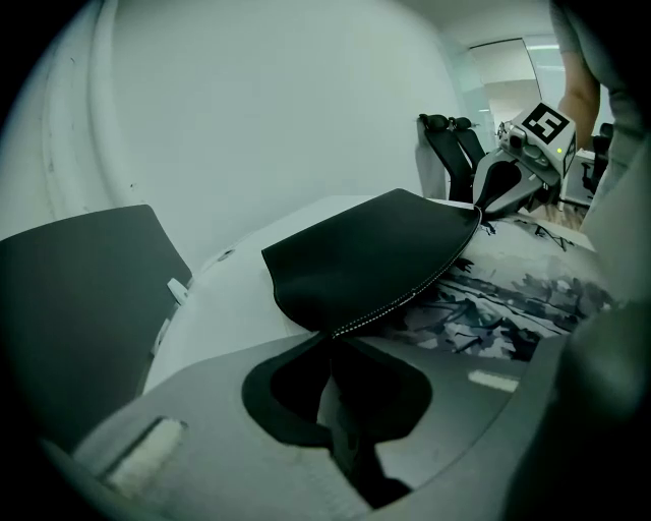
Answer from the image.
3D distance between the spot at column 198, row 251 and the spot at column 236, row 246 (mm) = 218
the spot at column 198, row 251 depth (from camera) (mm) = 524
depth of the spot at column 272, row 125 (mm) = 510
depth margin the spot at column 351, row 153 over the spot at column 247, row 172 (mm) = 189
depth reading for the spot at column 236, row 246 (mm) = 490
